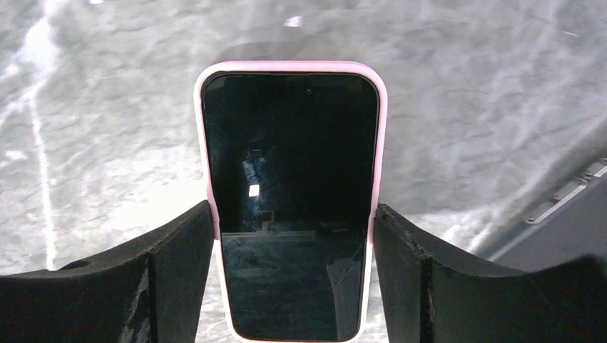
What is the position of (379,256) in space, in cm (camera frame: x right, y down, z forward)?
(3.0, 3.6, 13.1)

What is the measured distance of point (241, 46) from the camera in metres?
0.123

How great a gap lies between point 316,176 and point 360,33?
2.34 inches

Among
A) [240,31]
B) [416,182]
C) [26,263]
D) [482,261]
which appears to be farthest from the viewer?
[26,263]

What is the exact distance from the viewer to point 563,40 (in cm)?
12.1

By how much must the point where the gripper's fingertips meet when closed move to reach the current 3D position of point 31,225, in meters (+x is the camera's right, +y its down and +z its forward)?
(-0.137, 0.010, 0.009)

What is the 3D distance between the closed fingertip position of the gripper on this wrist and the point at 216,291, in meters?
0.073

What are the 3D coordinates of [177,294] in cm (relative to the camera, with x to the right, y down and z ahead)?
(-4.2, 4.0, 9.9)

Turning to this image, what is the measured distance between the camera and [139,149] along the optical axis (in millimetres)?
141

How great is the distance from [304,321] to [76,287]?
4.81 inches

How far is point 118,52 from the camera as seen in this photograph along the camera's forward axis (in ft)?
0.409

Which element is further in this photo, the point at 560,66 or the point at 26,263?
the point at 26,263

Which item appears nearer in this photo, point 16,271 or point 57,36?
point 57,36

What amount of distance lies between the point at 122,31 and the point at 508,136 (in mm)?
168

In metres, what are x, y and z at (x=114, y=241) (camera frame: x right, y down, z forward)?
(-0.102, 0.037, 0.162)

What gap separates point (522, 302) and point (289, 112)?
94 mm

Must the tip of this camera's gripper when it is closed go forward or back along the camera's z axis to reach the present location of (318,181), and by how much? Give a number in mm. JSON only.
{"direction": "back", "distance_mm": 18}

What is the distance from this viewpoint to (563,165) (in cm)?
14.2

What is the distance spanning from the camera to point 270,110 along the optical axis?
0.120 meters

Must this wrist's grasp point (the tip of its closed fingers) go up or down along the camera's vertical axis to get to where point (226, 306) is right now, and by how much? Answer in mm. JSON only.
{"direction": "down", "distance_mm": 50}

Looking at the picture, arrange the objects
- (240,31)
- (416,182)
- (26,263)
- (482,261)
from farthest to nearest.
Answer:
(26,263)
(416,182)
(240,31)
(482,261)

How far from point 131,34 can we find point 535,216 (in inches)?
7.71

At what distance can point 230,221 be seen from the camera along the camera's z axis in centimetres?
13.8

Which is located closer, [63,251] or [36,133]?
[36,133]

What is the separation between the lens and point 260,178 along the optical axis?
13.1 cm

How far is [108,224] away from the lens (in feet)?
0.516

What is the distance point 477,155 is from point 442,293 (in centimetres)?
9.1
